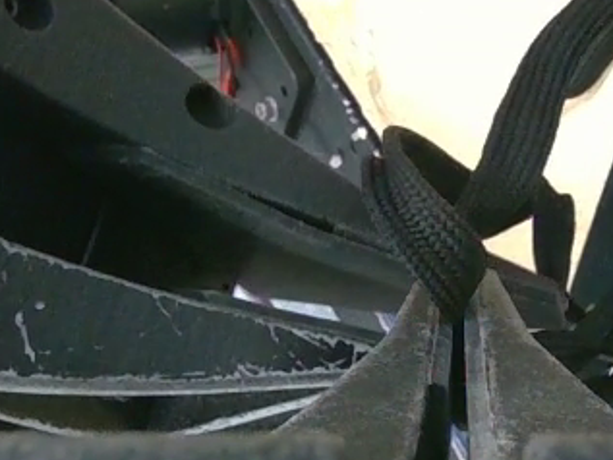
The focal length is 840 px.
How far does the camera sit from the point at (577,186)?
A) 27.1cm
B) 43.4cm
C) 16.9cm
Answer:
A
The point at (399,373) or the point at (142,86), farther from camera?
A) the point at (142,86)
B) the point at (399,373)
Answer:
A
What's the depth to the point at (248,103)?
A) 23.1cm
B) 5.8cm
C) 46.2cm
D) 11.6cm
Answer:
C
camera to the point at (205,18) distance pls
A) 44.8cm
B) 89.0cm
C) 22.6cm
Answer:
A
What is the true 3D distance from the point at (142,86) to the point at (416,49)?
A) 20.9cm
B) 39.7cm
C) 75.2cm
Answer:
A
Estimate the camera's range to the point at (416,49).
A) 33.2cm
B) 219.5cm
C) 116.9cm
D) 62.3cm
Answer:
A
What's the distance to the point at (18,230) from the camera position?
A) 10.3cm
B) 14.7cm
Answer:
B
